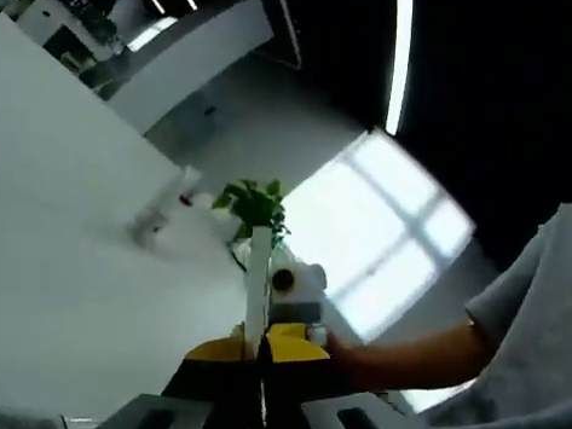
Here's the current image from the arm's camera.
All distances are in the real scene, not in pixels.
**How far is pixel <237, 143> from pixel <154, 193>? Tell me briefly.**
They're about 2.50 m apart.

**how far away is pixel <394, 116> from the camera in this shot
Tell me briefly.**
Pixel <394, 116> sits about 2.26 m away.

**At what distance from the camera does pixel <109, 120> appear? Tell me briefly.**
Roughly 0.77 m.

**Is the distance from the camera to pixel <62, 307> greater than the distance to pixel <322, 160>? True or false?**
False

